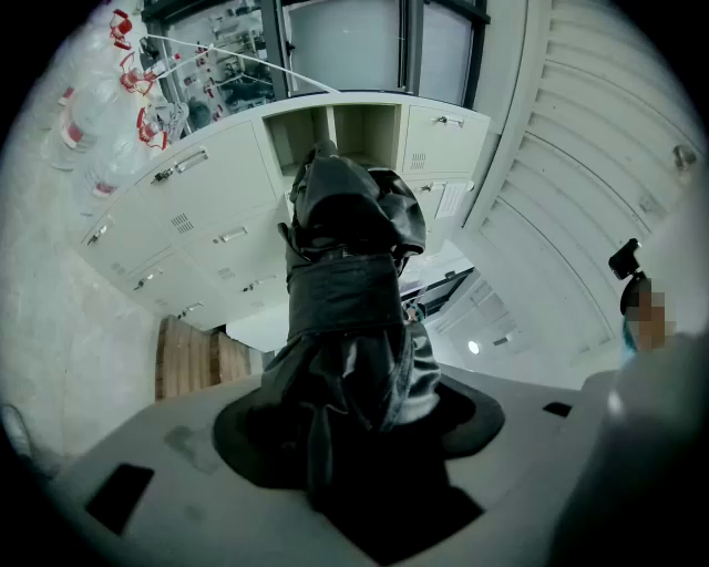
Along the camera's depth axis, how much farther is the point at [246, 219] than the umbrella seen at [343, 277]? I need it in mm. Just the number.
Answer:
392
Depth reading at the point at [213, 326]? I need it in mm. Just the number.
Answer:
856
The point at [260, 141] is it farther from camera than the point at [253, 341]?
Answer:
No
